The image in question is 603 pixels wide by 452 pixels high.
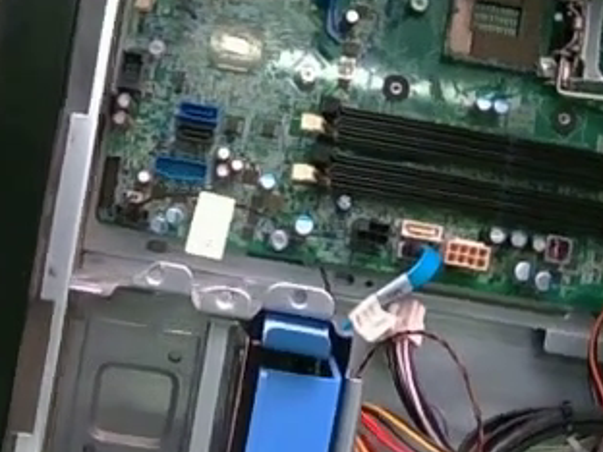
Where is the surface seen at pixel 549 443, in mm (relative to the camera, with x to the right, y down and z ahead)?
(107, 95, 339)

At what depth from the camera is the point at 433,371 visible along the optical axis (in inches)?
13.79

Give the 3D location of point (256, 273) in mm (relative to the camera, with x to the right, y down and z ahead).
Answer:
(-20, 21, 336)

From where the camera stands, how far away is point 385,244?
1.104ft

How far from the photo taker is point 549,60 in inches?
13.90

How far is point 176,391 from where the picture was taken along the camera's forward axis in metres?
0.342

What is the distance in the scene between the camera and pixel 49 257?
0.176 metres

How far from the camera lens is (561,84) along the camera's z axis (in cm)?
35.1

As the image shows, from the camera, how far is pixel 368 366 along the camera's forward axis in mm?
344

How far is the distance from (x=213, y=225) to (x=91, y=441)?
0.434ft

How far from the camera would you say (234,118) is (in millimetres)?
335

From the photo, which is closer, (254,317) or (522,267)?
(254,317)

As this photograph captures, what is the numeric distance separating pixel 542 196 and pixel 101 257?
194mm

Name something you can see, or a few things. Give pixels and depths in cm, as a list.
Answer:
- disk [294,423]: 19.2 cm

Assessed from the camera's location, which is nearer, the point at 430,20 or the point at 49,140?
the point at 49,140

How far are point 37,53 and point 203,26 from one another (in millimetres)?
171

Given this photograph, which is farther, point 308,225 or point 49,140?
point 308,225

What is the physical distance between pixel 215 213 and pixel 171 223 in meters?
0.058
